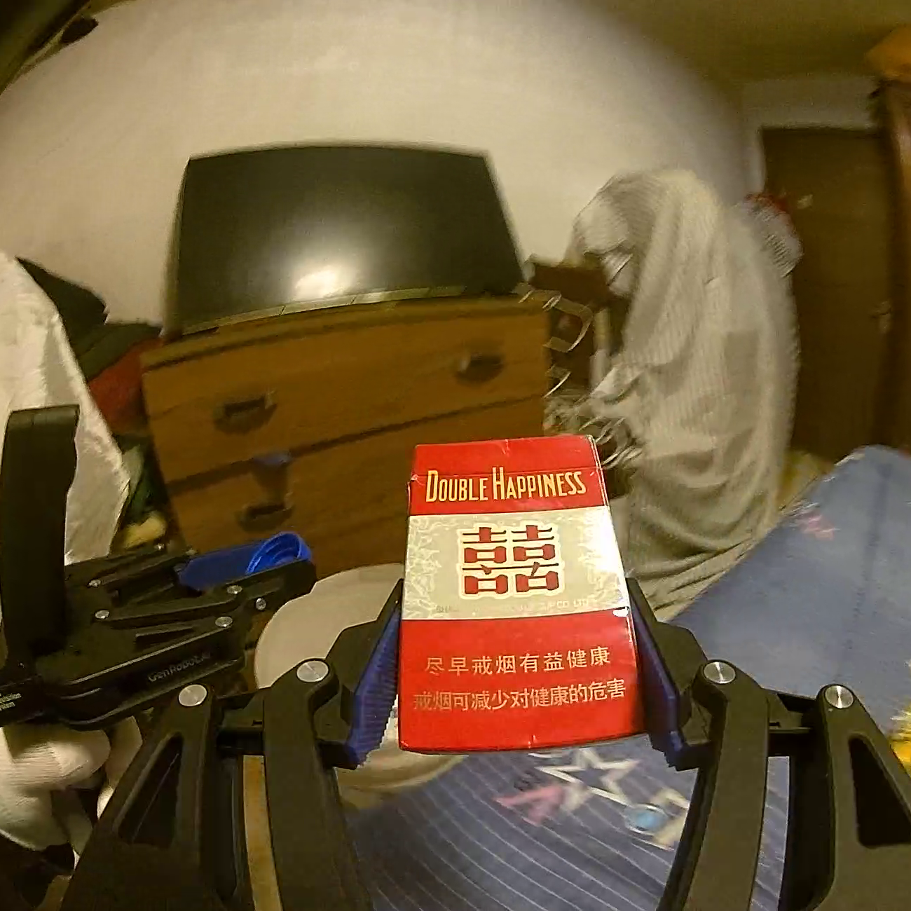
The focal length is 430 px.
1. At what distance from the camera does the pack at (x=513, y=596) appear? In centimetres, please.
10.1
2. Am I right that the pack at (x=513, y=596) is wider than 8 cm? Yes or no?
no
